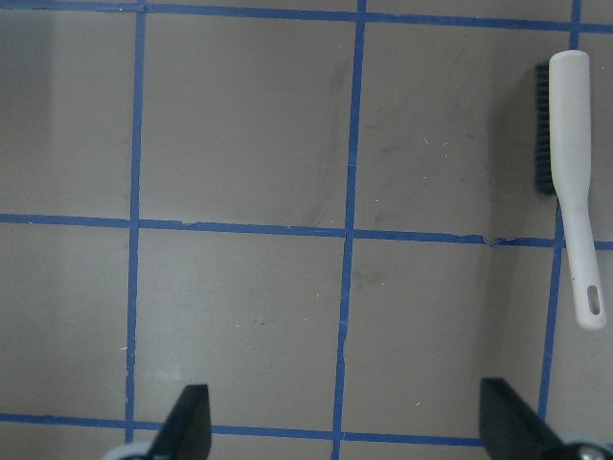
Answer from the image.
* **the white brush handle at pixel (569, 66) from gripper fingertips:** 44cm.
